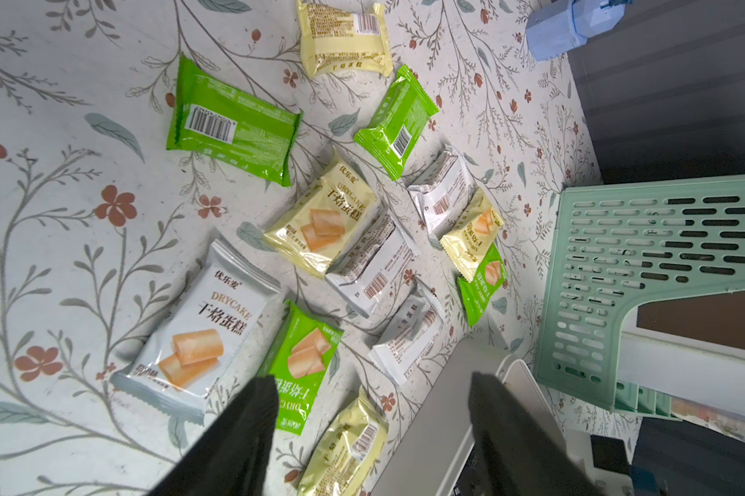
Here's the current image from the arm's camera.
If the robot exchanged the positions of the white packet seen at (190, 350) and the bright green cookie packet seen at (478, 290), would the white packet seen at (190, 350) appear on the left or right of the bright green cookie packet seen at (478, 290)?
right
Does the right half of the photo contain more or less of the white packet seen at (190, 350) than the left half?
less
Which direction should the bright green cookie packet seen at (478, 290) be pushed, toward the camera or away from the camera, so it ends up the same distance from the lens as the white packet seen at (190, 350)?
toward the camera
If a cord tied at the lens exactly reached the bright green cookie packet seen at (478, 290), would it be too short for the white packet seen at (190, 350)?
no
